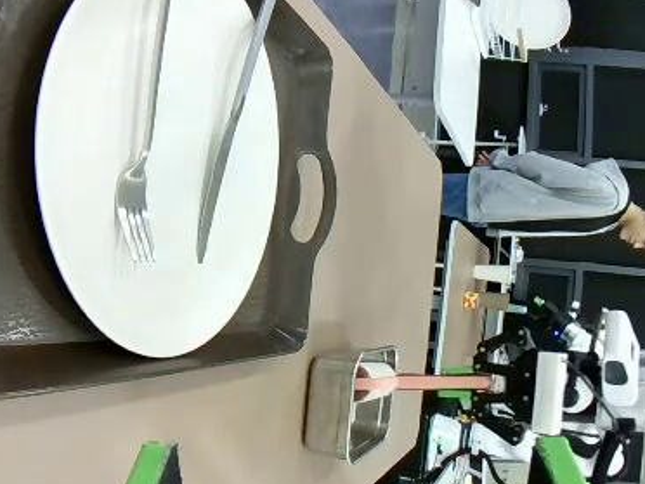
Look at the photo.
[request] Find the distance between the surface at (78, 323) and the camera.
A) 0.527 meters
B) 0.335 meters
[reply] B
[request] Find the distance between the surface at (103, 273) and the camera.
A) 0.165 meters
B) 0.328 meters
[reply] B
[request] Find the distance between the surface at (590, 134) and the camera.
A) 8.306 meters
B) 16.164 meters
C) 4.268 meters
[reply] C
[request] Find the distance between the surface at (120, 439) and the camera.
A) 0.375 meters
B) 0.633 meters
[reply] A
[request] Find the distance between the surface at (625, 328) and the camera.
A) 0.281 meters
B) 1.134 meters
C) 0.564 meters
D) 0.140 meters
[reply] C
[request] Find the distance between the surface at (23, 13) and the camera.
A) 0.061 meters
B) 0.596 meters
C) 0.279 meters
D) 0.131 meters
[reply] C
